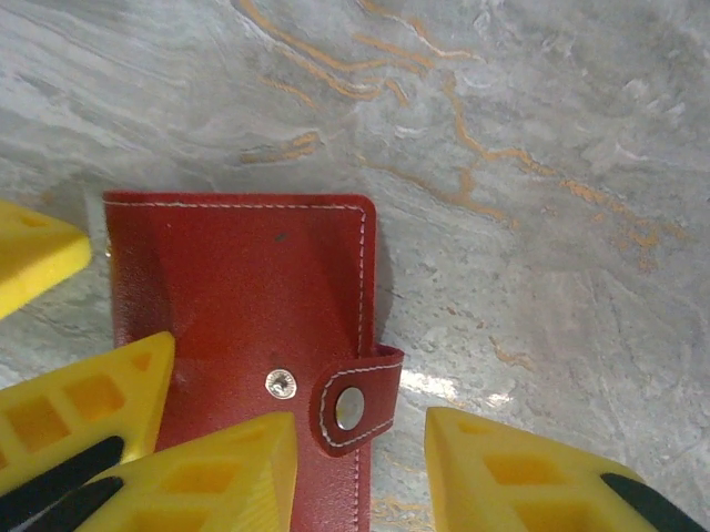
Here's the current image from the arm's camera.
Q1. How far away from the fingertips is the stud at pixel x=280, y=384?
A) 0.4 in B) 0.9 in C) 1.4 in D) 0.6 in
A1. C

